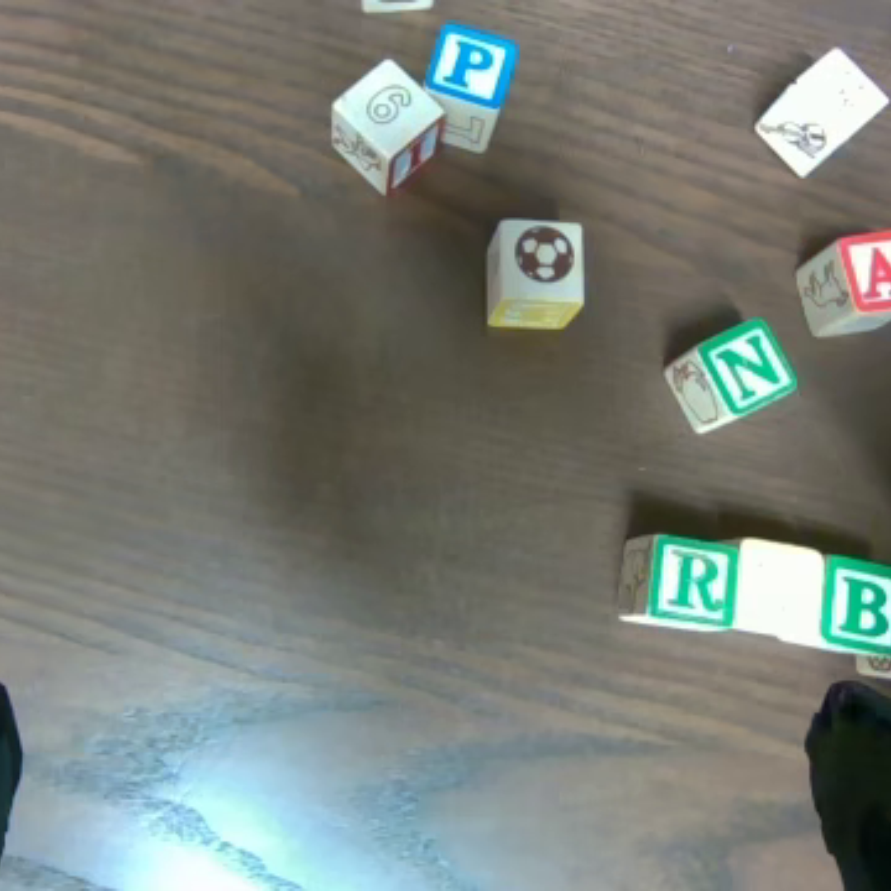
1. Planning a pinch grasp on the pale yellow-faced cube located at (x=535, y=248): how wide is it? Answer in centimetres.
about 3.3 cm
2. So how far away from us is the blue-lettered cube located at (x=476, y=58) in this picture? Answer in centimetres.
about 29.6 cm
